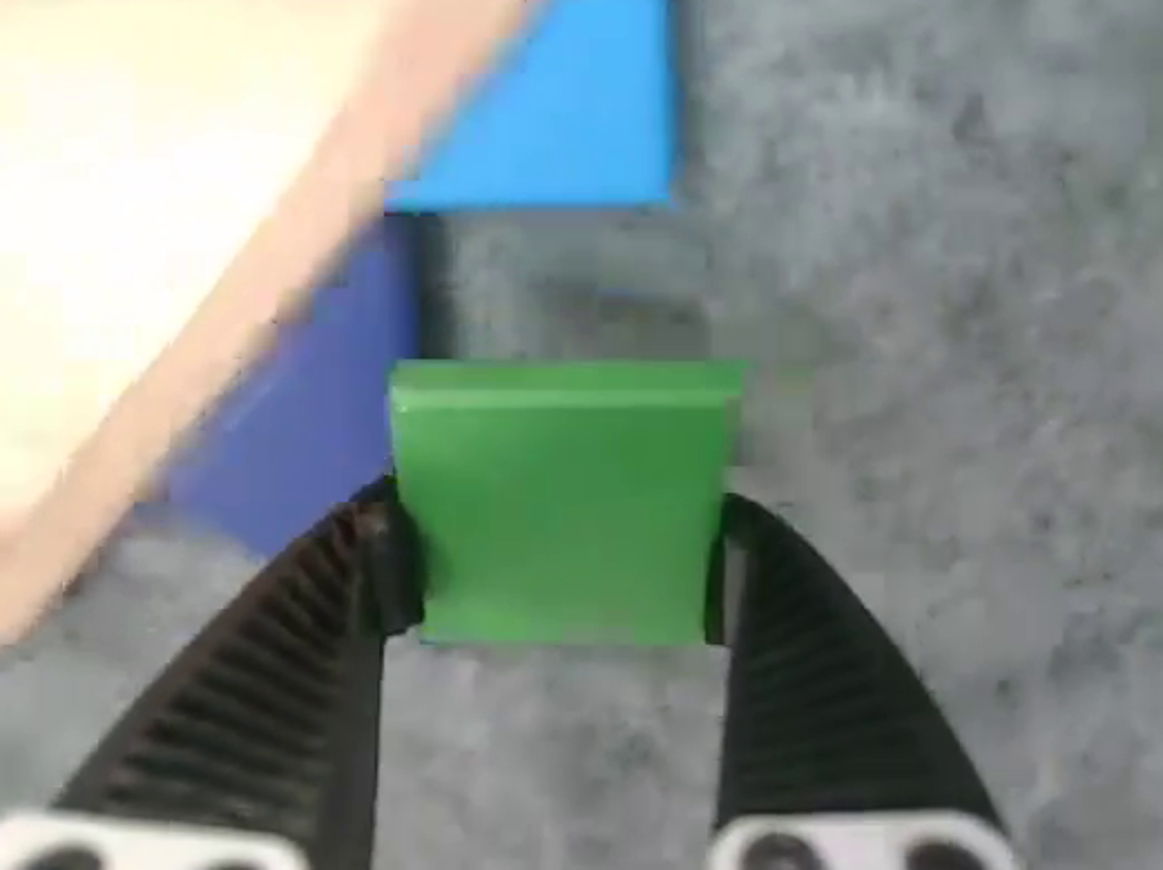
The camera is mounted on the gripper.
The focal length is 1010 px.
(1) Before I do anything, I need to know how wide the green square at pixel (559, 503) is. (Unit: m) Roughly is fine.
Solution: Around 0.04 m.
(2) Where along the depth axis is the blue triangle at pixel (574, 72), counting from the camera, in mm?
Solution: Around 106 mm.
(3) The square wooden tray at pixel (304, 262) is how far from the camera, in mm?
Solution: Around 114 mm.
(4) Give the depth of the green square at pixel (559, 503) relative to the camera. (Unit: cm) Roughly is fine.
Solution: Around 11 cm.
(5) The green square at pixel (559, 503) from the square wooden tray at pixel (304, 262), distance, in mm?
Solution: Around 39 mm.
